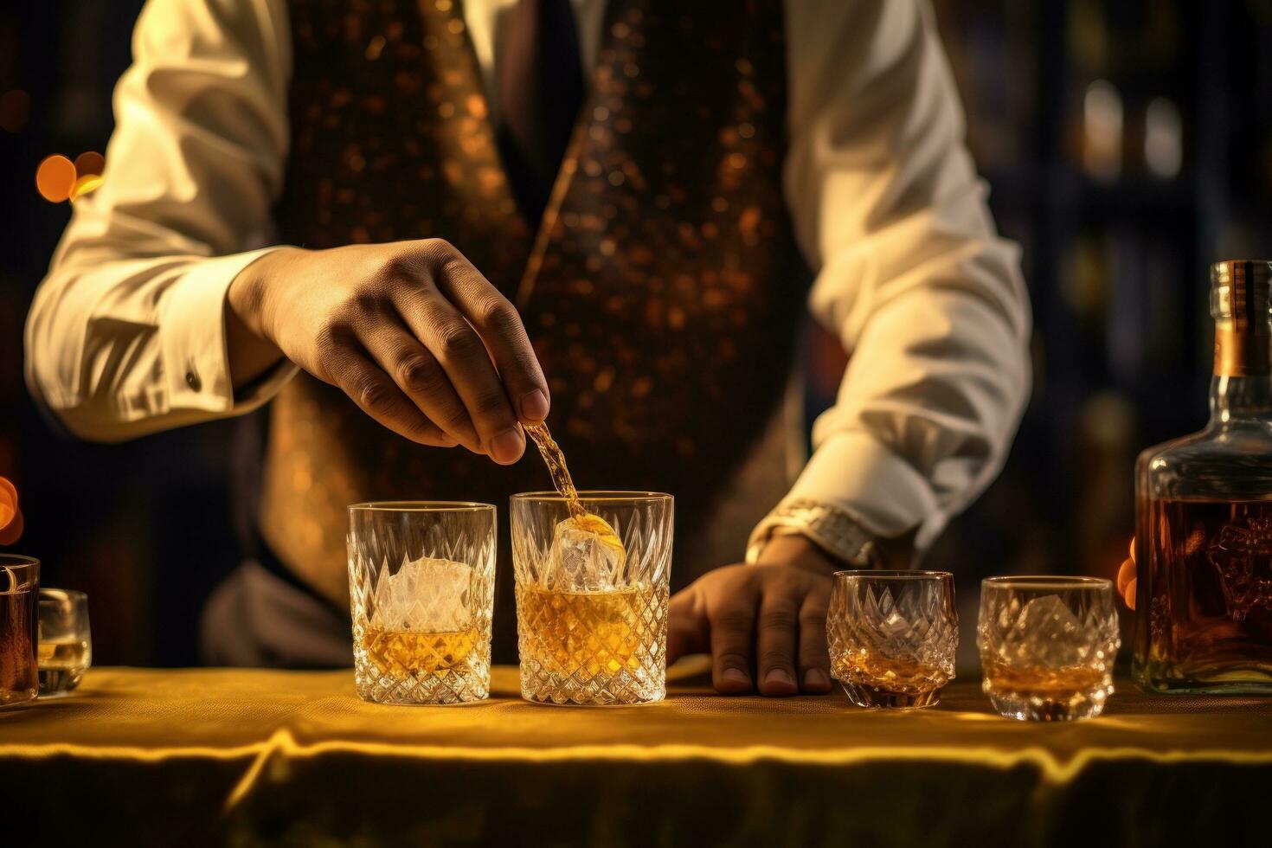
- Could you check which is nearer to the camera, the crystal whiskey glass near 593,596 or the silver wristwatch near 818,533? Answer in a sentence.
- The crystal whiskey glass is nearer the lens.
- farther from camera: the large ice cube near 424,596 or the shirt cuff near 865,488? Answer in a sentence.
- That would be the shirt cuff.
- From where this photo was taken, how far away is the spot at 555,583? No need to be exact. Answer in a sentence.
- It's 92 centimeters away.
- How far is the silver wristwatch near 818,533 away from the shirt cuff near 865,488? No need to be exact. Answer in a sentence.
- I get 7 centimeters.
- From the camera's point of view, which is nearer: the spot at 848,136 or the spot at 755,682? Answer in a sentence.
- The spot at 755,682 is closest.
